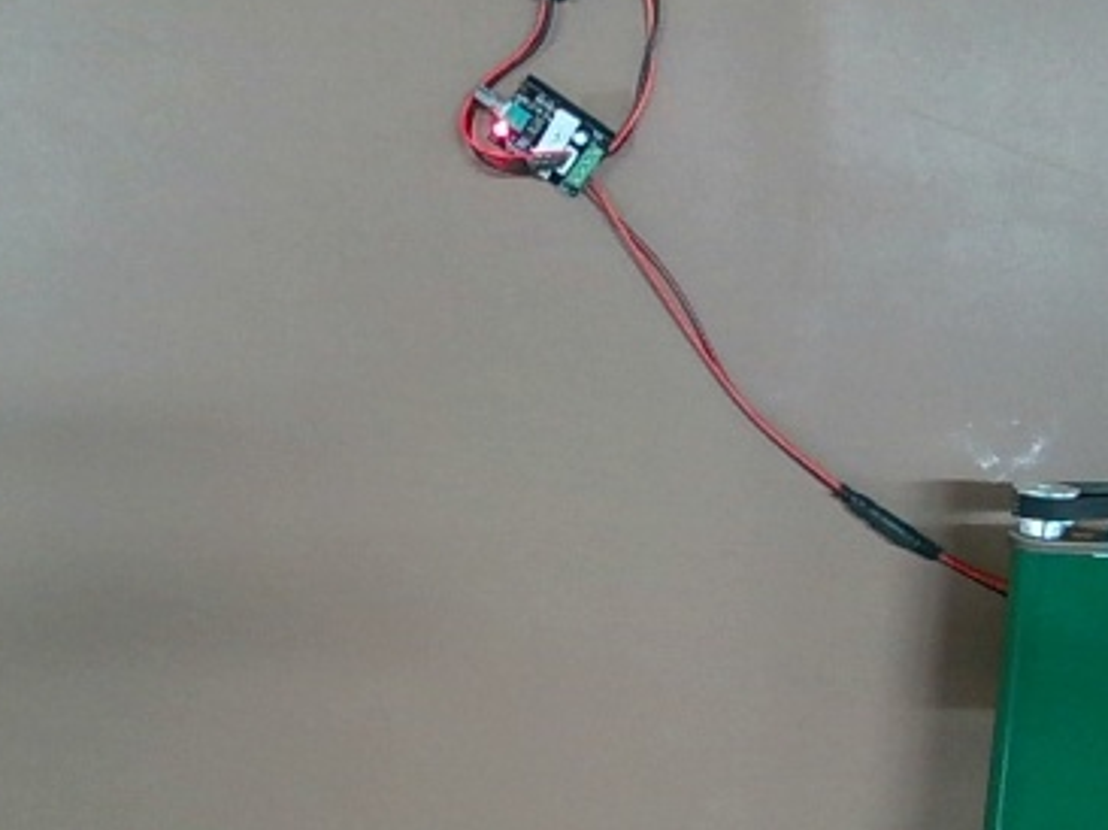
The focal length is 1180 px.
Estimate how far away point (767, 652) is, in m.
0.59
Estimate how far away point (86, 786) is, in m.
0.60
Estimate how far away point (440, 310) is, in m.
0.56
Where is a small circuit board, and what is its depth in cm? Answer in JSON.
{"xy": [540, 125], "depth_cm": 53.6}
